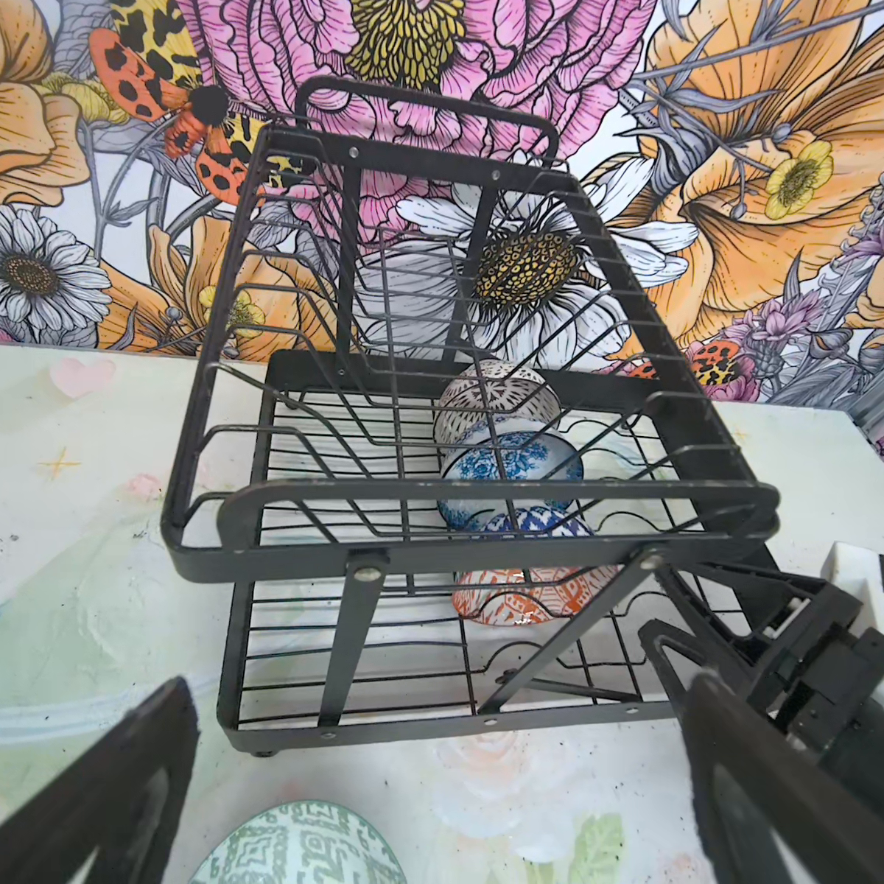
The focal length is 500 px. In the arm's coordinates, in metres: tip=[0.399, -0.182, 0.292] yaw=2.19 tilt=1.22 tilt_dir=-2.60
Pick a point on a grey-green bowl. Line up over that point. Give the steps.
Grey-green bowl: pixel (300, 846)
Where the gripper would land: (343, 844)
Offset right in the picture ≈ -0.021 m
Offset up in the picture ≈ -0.001 m
Picture right, in the arm's axes = (cos(yaw), sin(yaw)) = (cos(2.19), sin(2.19)) = (-0.580, 0.814)
Picture up, in the arm's axes = (-sin(yaw), cos(yaw)) = (-0.814, -0.580)
Move = offset right × picture right + offset up × picture up = -0.021 × (-0.580, 0.814) + (-0.001) × (-0.814, -0.580) = (0.013, -0.017) m
Target = tip + move = (0.399, -0.182) + (0.013, -0.017) = (0.412, -0.199) m
Distance to move = √(0.013² + (-0.017)²) = 0.021 m
Already lined up (within 0.02 m)? 0.021 ≥ 0.02, so no
